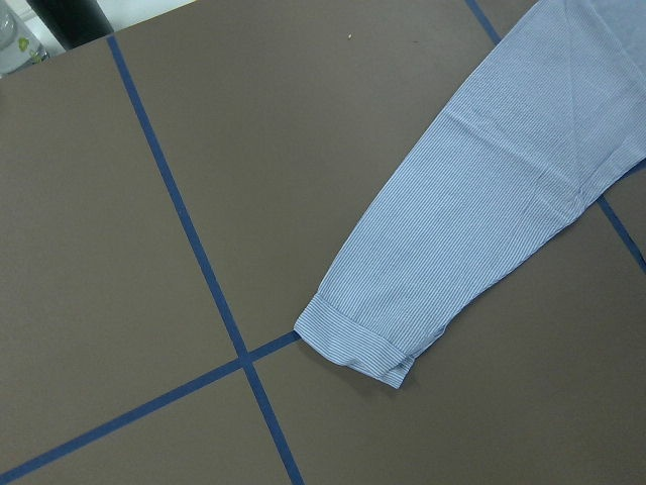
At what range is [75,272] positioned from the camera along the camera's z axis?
0.472m

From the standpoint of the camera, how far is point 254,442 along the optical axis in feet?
1.424

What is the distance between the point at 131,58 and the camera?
1.755 feet

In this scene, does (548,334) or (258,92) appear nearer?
(548,334)

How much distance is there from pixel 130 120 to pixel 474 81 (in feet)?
1.261

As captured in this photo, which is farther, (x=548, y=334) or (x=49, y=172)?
(x=49, y=172)

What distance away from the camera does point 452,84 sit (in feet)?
1.724

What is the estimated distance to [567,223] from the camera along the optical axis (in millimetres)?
485

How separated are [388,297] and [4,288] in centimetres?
38.3

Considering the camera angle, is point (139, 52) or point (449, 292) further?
point (139, 52)

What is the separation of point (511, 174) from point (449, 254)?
113 millimetres

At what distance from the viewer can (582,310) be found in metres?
0.465

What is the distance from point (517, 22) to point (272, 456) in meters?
0.541

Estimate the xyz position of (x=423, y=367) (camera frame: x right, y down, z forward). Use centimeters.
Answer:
(9.6, 11.8, 45.3)

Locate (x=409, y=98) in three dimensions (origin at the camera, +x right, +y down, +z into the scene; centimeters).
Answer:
(9.5, -16.3, 52.2)

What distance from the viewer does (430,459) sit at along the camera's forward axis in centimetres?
43.1

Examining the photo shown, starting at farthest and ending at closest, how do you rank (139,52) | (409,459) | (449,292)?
(139,52) > (449,292) > (409,459)

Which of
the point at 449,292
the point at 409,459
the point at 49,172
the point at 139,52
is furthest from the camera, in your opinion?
the point at 139,52

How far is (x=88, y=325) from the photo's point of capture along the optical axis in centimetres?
45.9

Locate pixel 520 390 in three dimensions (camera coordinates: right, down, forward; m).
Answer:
(0.187, 0.138, 0.446)

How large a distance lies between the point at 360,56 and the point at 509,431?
0.422 m

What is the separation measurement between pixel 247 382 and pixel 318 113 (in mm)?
292

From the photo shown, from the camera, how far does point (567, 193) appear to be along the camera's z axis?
1.621 feet
